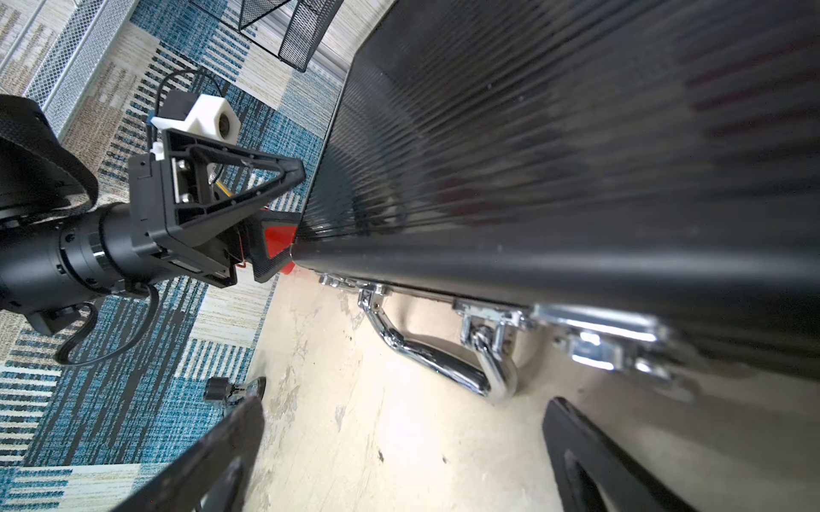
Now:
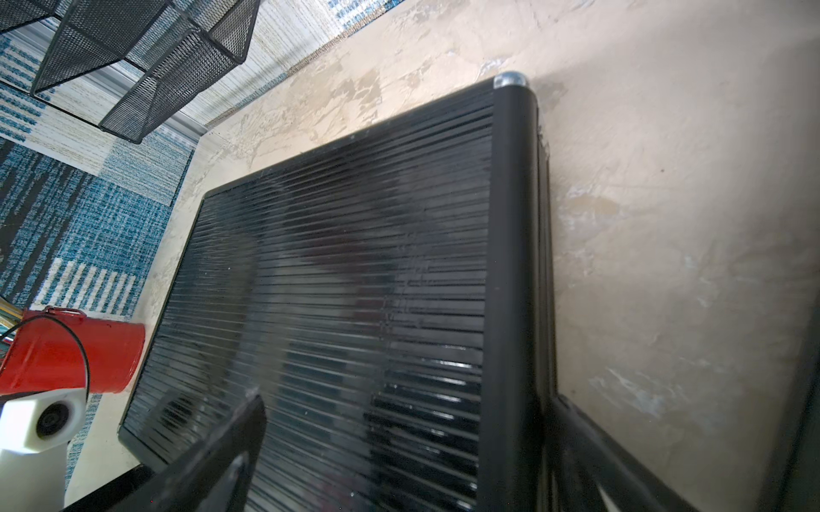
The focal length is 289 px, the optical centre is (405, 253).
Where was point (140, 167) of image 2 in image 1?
[304, 104]
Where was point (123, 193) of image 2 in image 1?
[293, 126]
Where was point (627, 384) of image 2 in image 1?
out of view
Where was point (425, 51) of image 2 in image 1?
out of view
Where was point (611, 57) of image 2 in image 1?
out of view
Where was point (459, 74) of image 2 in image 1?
out of view
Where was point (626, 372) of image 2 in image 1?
out of view
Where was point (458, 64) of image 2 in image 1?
out of view
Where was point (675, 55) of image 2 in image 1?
out of view
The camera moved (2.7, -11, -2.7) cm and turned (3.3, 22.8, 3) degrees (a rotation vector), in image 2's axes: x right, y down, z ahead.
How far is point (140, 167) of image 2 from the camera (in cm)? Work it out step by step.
Match in image 1: (304, 104)
Lens distortion: small, but non-square pixels can throw off triangulation
Depth ~ 55.9 cm
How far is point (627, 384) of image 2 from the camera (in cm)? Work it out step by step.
Match in image 1: out of view, so can't triangulate
Depth ~ 12.2 cm
